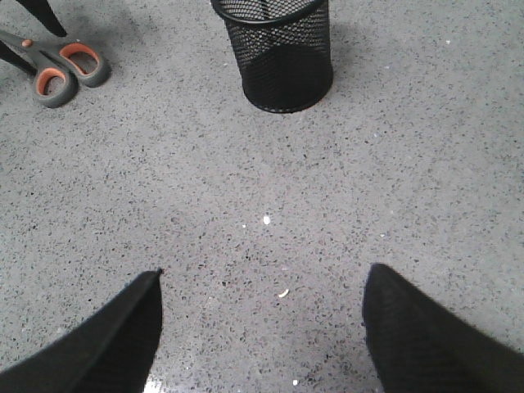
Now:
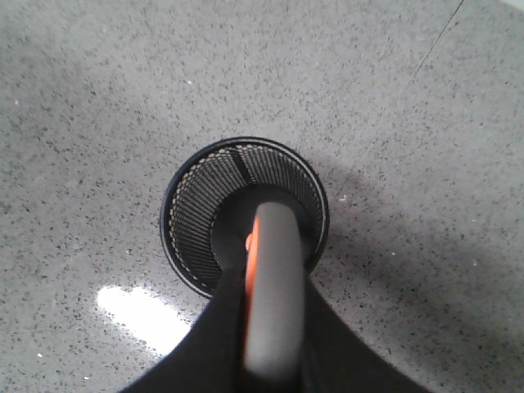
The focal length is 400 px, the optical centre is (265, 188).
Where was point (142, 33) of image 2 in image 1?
out of view
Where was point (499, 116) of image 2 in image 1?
out of view
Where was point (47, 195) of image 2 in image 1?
[108, 89]
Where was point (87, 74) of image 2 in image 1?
[132, 16]
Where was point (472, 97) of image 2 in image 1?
out of view
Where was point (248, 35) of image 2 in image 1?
out of view
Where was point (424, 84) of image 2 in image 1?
out of view
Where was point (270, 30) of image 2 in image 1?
out of view
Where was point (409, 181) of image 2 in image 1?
[395, 22]
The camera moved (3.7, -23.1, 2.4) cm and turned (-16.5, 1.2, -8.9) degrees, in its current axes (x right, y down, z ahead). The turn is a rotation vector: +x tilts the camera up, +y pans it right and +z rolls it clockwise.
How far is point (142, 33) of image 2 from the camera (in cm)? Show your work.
Same point in image 1: out of view, so can't triangulate
Estimated depth ≈ 35.1 cm
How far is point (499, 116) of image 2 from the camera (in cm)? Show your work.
Same point in image 1: out of view, so can't triangulate
Estimated depth ≈ 30.6 cm
